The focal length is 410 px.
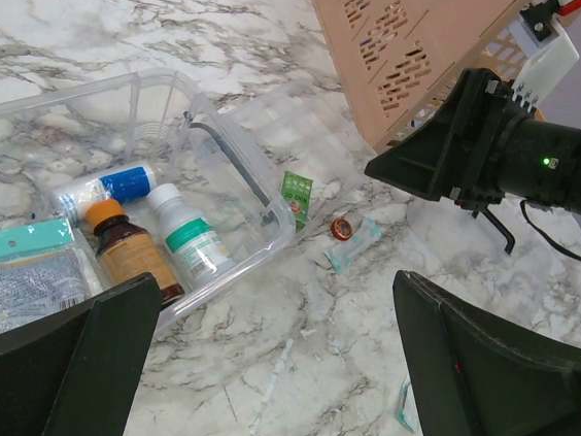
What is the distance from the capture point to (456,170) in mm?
309

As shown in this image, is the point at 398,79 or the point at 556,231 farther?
the point at 556,231

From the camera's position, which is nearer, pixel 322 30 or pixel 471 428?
pixel 471 428

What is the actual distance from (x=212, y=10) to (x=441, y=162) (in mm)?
409

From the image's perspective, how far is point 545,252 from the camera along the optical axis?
0.636 metres

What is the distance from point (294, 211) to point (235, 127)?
13.0 centimetres

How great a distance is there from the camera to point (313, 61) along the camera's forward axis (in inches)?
23.54

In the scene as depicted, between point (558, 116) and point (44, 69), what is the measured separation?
0.851 metres

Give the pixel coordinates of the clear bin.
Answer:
[86, 93]

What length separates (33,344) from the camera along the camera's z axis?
0.081 metres

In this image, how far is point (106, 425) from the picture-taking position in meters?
0.105

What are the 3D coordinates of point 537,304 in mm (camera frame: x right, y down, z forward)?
(354, 124, 567)

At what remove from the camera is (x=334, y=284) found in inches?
17.00

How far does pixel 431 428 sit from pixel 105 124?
39.7 cm

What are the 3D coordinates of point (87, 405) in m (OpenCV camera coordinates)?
(-0.049, 0.045, 0.096)

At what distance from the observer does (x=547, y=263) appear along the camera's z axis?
0.625 metres

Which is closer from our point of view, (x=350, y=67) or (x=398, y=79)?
(x=398, y=79)

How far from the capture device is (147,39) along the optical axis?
477mm
